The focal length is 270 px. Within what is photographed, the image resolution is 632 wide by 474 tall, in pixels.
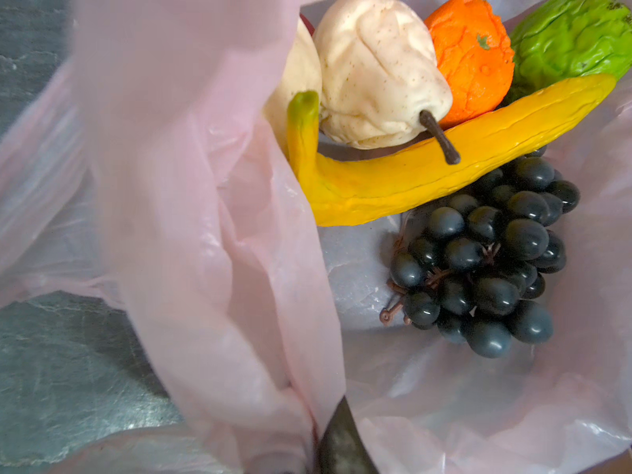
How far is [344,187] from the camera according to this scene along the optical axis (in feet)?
0.38

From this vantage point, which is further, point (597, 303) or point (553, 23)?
point (553, 23)

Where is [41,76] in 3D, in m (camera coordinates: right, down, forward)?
(-0.127, -0.069, 0.118)

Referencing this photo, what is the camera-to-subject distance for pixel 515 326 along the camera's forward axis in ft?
0.41

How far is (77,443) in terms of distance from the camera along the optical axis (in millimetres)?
113

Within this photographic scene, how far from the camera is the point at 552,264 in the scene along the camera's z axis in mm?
150

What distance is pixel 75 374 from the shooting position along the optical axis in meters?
0.11

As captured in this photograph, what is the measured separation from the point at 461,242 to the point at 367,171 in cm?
6.0

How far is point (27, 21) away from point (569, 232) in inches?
12.11

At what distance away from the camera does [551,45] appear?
162 millimetres

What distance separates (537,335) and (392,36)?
13.6 cm

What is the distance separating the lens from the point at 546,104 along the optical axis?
0.14m

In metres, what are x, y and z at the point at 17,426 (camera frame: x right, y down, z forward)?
(-0.120, 0.071, 0.107)

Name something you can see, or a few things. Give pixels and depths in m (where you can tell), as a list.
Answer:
- yellow banana (446, 172): 0.141 m
- pink plastic bag (467, 394)
- wrinkled green fruit (577, 40): 0.155 m
- orange tangerine (471, 61): 0.137 m
- beige pear (377, 74): 0.107 m

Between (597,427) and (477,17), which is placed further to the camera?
(477,17)

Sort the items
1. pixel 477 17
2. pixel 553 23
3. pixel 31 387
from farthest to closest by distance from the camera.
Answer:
pixel 553 23 > pixel 477 17 > pixel 31 387

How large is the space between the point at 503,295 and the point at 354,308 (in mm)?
72

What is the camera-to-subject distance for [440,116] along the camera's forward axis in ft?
0.38
